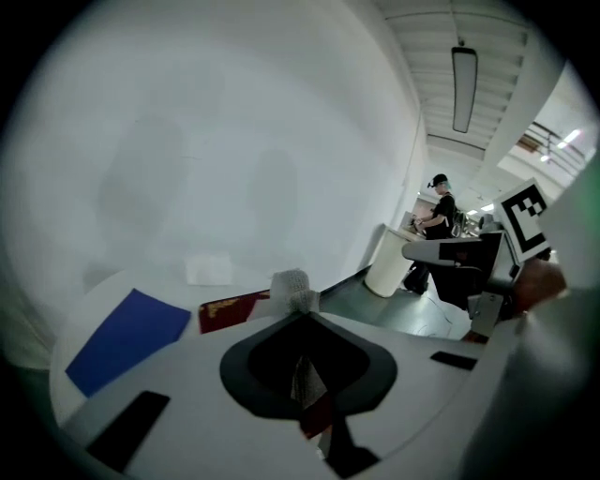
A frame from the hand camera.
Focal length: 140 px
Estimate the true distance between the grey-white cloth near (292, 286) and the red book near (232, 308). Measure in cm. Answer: 14.5 centimetres.
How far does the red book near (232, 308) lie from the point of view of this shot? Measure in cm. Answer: 19.8 centimetres.
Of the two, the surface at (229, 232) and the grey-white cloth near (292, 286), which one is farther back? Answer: The surface at (229, 232).
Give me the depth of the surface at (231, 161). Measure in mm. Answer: 376 millimetres.
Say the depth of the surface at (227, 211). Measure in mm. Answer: 438 millimetres.
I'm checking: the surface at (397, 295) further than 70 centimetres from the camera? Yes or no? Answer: Yes.
